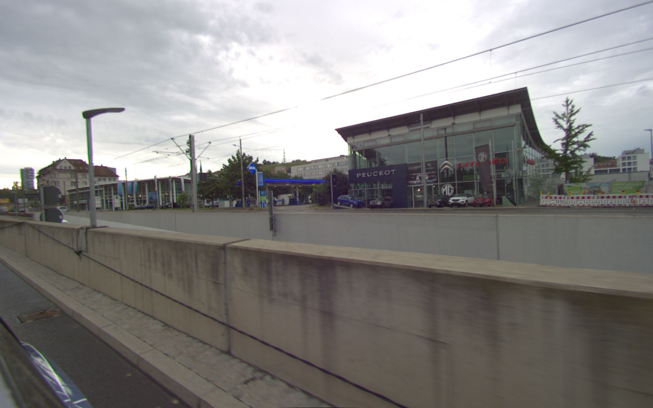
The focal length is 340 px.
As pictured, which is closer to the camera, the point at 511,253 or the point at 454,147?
the point at 511,253

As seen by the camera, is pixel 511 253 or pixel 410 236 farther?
pixel 410 236

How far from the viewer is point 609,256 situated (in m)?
8.44

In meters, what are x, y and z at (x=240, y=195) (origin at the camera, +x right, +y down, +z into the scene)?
(-14.49, -1.25, 61.08)

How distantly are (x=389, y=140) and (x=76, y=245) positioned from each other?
4486cm

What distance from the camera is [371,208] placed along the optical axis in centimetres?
4382

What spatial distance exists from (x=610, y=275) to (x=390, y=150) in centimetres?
4046

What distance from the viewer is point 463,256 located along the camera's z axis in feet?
35.4

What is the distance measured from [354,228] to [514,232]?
18.6 feet

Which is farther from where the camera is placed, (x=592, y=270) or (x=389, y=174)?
(x=389, y=174)

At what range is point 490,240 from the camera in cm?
1025

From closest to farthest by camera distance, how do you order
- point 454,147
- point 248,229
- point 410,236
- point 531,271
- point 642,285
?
1. point 642,285
2. point 531,271
3. point 410,236
4. point 248,229
5. point 454,147

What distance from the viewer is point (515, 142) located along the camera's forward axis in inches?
1501

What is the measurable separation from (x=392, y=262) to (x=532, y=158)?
40.4m

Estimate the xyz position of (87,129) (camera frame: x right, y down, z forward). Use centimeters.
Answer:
(-416, -128, 604)

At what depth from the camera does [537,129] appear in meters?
41.0

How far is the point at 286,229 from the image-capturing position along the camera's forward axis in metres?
16.1

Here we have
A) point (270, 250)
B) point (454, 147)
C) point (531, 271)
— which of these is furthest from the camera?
point (454, 147)

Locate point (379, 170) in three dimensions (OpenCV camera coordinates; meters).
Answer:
(8.38, -4.57, 48.92)

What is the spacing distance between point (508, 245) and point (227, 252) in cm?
1453

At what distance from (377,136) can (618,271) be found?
42107mm

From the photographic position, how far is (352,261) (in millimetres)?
13667

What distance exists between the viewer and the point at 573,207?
3124cm
